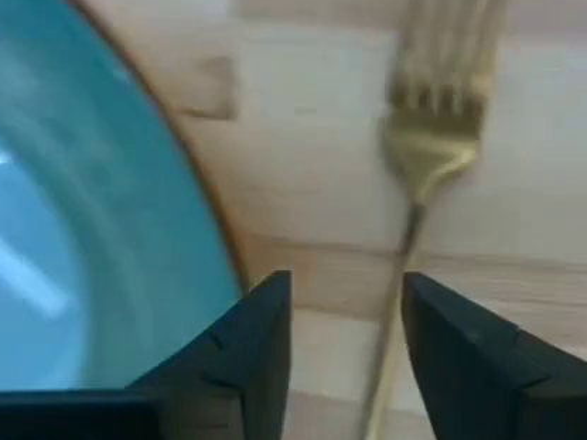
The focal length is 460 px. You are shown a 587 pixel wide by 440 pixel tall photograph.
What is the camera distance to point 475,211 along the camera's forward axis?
0.380ft

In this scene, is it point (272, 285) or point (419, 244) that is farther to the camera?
point (419, 244)

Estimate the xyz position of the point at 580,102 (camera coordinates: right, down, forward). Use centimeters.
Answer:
(6.6, -2.7, 10.1)

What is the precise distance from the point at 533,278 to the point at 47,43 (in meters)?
0.142

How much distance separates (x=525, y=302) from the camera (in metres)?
0.121

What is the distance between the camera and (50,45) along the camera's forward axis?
0.398ft

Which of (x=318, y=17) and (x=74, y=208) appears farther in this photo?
(x=74, y=208)

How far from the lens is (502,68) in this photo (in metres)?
0.103

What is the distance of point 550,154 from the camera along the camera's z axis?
10.7cm

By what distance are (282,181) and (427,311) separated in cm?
5.5

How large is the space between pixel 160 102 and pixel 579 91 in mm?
104

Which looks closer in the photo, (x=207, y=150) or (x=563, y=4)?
(x=563, y=4)

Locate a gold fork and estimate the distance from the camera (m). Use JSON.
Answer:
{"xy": [439, 128], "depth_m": 0.111}

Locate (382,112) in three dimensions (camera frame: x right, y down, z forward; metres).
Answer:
(0.022, -0.027, 0.113)

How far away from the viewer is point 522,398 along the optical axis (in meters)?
0.060

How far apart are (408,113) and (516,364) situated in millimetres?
67

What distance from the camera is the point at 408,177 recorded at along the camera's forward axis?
117 millimetres

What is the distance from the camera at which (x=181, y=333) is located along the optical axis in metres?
0.146
